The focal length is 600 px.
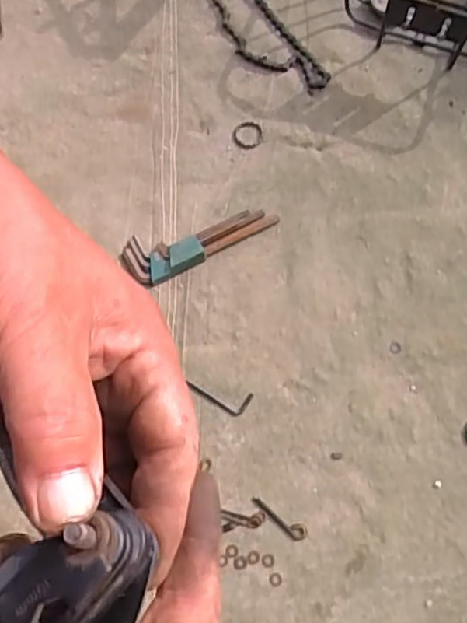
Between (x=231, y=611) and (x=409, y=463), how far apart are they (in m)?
0.227

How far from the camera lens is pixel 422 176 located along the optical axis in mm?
697

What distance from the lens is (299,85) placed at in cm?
72.1

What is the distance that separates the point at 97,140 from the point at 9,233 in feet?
1.879

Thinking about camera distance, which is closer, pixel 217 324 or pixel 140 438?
pixel 140 438

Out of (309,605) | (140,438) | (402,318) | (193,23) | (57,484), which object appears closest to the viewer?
(57,484)

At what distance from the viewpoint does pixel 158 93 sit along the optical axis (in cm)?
74.2

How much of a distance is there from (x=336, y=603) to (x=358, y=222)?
0.397 metres

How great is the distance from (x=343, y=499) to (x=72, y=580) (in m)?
0.502

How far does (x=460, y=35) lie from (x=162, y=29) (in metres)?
0.368

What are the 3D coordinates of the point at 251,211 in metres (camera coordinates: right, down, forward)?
(0.021, -0.117, 0.689)

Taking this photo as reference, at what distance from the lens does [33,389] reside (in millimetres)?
162

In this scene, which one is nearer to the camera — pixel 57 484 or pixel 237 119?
pixel 57 484

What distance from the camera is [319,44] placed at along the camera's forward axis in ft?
2.420

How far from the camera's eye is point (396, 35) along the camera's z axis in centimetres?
72.7

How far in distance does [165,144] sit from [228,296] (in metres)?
0.207

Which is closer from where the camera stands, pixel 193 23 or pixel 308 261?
pixel 308 261

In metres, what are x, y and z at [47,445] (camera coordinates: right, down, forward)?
(-0.049, 0.035, 0.158)

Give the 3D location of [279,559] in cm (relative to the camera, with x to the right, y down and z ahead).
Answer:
(4.5, 24.3, 60.8)

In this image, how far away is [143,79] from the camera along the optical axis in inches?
29.40

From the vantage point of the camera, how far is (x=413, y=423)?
639 millimetres

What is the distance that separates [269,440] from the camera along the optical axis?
637mm

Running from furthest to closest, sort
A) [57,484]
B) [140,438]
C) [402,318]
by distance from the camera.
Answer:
[402,318] → [140,438] → [57,484]
